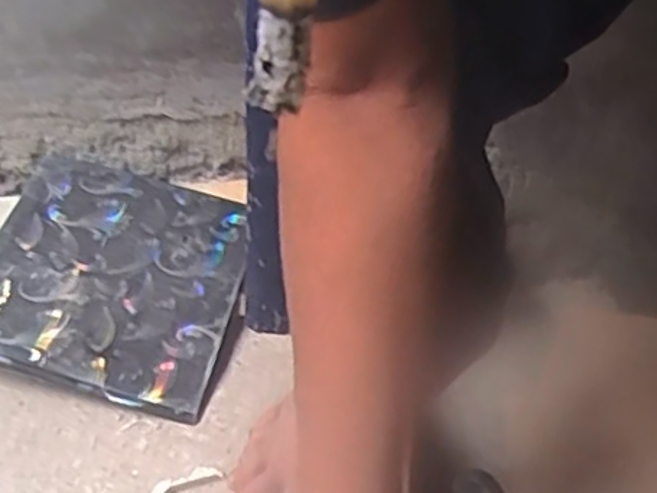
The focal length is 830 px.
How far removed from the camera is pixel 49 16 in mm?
706

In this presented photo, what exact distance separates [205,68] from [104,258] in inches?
7.86

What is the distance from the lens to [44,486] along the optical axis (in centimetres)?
57.4

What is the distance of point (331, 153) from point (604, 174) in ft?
1.854

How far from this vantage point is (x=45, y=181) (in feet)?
2.341

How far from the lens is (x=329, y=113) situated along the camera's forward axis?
35.9 centimetres

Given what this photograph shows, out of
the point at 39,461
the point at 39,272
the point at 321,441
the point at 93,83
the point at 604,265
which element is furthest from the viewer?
the point at 604,265

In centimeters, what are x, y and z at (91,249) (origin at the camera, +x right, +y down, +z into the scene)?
(-19.6, 0.2, 68.0)

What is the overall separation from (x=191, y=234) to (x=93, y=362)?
0.140 meters

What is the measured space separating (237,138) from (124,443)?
0.325m

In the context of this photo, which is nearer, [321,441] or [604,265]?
[321,441]

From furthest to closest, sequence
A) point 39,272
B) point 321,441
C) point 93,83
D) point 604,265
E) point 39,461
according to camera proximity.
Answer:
1. point 604,265
2. point 93,83
3. point 39,272
4. point 39,461
5. point 321,441

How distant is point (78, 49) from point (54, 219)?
15.3 cm

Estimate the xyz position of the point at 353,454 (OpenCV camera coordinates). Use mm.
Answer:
(10, 82, 329)

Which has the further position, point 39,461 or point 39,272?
point 39,272

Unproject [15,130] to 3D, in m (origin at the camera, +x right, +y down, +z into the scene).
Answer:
(-0.292, -0.108, 0.766)

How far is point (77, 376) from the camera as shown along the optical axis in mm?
612

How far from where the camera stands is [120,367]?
61.9 centimetres

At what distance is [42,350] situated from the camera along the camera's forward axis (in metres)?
0.625

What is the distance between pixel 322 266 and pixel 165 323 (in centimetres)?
32.8

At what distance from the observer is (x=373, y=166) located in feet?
1.170

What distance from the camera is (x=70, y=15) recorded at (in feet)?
2.323

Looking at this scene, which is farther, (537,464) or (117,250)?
(537,464)
